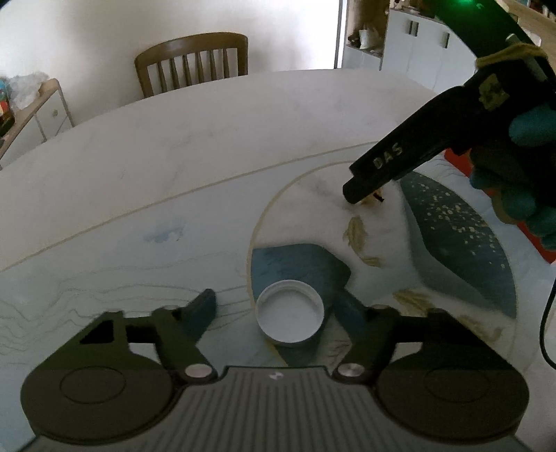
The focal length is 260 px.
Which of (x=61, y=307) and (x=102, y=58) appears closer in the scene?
(x=61, y=307)

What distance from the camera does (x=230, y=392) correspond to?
0.162 feet

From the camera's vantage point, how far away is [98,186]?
238 mm

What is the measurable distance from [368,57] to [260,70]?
6.122 feet

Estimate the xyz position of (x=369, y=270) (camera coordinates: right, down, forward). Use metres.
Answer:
(0.067, 0.027, 0.177)

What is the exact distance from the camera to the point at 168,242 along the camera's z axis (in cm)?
19.1

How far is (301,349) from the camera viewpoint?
14.3cm

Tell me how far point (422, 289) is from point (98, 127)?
0.482 meters

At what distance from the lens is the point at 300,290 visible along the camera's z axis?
15.7 cm

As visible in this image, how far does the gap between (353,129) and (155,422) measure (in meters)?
0.339

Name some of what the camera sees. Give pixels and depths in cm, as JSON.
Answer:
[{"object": "white lid", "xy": [290, 314], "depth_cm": 15.0}, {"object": "table", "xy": [208, 146], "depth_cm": 27.4}]

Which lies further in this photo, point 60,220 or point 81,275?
point 60,220

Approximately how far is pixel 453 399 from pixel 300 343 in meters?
0.106

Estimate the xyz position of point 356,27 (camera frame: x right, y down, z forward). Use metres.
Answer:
(0.906, -2.318, 2.173)

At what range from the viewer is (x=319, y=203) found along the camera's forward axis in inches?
8.59

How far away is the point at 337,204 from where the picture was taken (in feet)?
0.714

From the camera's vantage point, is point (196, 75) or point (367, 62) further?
point (367, 62)

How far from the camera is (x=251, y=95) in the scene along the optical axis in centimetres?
36.7
